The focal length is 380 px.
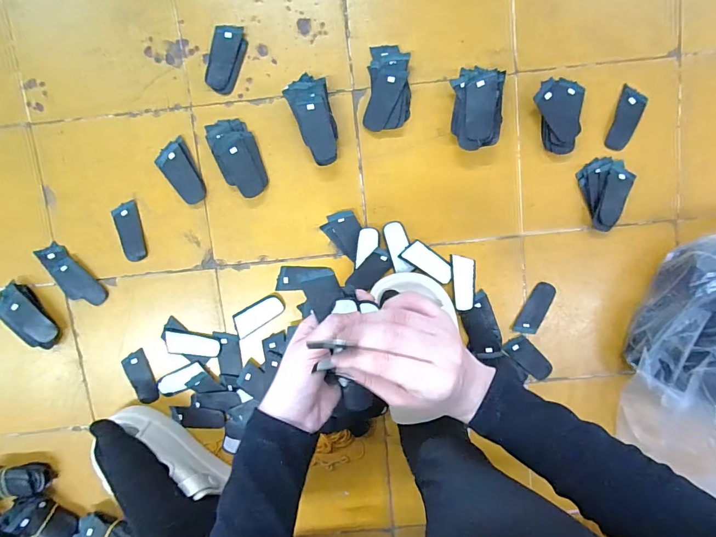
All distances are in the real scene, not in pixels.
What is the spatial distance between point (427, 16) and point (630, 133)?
0.288m

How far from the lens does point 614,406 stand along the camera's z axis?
50.7cm

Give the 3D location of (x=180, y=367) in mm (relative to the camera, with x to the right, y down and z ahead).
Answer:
(-238, 132, 504)

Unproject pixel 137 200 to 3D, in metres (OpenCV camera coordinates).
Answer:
(-0.275, -0.085, 0.471)

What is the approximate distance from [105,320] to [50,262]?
95 millimetres

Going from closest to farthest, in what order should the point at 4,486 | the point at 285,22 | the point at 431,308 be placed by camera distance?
the point at 431,308 < the point at 285,22 < the point at 4,486

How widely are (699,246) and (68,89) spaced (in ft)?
2.571

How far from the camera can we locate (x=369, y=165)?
472 millimetres

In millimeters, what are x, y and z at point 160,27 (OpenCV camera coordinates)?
(-231, -283, 443)

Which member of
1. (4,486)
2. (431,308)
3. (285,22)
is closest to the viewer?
(431,308)

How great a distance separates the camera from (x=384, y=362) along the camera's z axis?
9.92 inches

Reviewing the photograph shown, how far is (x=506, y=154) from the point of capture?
0.476m

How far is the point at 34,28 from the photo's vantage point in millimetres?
434

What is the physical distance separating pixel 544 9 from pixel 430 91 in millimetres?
162

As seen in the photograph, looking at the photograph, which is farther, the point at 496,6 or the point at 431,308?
the point at 496,6

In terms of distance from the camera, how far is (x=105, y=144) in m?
0.456

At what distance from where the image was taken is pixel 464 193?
485 millimetres

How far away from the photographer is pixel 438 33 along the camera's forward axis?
45.3 cm

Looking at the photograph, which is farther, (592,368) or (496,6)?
(592,368)

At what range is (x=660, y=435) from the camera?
487mm

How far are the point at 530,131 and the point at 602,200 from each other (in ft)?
0.407

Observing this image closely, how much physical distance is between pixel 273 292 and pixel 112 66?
32.9 cm
